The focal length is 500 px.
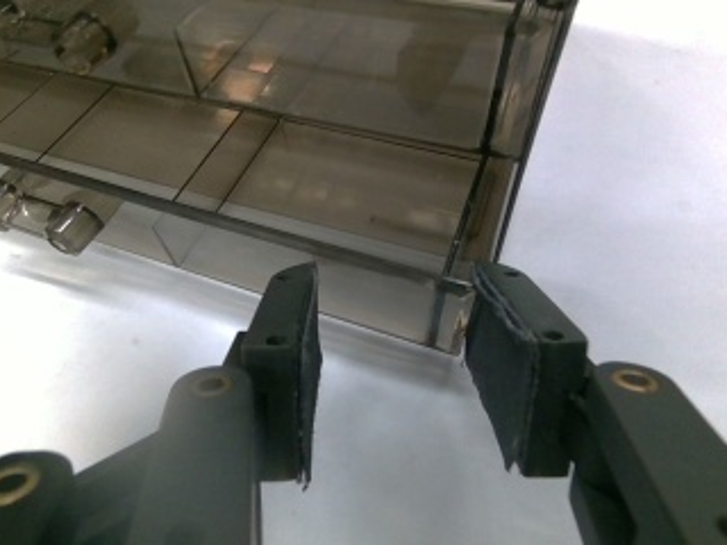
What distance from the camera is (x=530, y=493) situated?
10.4cm

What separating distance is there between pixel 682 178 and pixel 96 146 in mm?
195

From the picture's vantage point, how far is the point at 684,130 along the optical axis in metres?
0.163

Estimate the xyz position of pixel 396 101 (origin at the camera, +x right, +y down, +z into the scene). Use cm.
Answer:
(0.6, -3.3, 9.5)

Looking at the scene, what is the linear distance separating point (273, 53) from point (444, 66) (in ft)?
0.106

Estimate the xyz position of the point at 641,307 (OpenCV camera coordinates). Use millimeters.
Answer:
(71, 9, 128)

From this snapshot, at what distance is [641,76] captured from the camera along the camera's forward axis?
0.591ft

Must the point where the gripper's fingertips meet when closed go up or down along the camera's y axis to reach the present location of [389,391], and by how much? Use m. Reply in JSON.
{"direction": "down", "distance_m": 0.022}

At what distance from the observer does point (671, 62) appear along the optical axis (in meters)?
0.184

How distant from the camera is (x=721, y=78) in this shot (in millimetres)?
178

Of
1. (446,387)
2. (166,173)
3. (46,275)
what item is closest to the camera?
(446,387)

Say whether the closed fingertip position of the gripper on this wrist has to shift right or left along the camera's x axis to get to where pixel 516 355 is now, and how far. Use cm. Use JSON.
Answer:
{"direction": "right", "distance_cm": 1.7}

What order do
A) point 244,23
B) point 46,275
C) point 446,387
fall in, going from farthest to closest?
point 46,275
point 446,387
point 244,23

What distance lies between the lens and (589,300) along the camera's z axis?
0.129 metres

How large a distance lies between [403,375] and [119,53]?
0.337 feet

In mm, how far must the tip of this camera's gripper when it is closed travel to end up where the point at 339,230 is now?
35

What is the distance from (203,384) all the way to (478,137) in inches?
2.64

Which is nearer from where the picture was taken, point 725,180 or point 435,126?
point 435,126

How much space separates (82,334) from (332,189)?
0.081m

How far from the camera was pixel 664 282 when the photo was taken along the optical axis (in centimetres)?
13.1

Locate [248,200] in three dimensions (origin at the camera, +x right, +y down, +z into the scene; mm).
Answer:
(-36, -22, 153)

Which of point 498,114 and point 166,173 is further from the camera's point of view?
point 166,173

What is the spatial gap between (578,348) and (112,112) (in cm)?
18.2

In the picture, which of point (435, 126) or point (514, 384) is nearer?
point (514, 384)

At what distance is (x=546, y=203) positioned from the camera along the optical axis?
148 millimetres

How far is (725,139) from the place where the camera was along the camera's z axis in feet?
0.526

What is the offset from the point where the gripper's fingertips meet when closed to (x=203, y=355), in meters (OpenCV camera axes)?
(-0.047, 0.015, 0.012)
